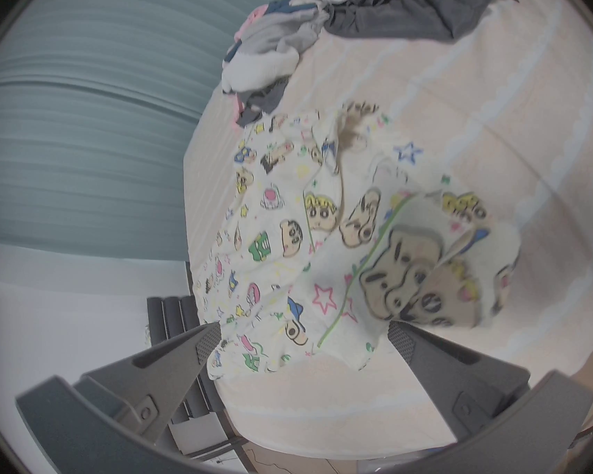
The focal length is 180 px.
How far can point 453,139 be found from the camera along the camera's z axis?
11.1 cm

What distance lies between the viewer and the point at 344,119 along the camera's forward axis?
150 mm

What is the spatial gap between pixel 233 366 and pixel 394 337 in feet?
1.073

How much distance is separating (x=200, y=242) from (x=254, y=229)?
34.8cm

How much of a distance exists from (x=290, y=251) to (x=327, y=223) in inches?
2.59

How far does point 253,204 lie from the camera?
29.6cm

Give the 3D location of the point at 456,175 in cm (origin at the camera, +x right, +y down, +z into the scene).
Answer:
(13.0, -5.0, 11.0)

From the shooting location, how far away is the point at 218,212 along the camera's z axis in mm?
436

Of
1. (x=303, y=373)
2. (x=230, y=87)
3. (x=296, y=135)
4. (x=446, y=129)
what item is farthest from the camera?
(x=230, y=87)

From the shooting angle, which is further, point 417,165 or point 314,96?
point 314,96

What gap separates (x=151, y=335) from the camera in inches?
49.15

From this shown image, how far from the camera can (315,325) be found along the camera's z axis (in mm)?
149

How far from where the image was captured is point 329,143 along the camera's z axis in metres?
0.157

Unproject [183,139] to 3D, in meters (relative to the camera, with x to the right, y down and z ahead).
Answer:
(-0.869, -0.745, 1.137)

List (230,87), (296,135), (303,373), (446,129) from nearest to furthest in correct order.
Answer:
(446,129) < (303,373) < (296,135) < (230,87)

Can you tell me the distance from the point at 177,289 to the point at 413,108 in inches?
89.98

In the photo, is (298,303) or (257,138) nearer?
(298,303)

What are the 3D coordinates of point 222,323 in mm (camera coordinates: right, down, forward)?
(-156, 183, 344)

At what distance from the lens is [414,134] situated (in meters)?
0.136

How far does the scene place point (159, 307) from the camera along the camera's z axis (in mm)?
1488

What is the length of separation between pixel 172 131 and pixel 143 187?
559 mm

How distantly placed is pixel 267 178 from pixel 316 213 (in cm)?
11.9
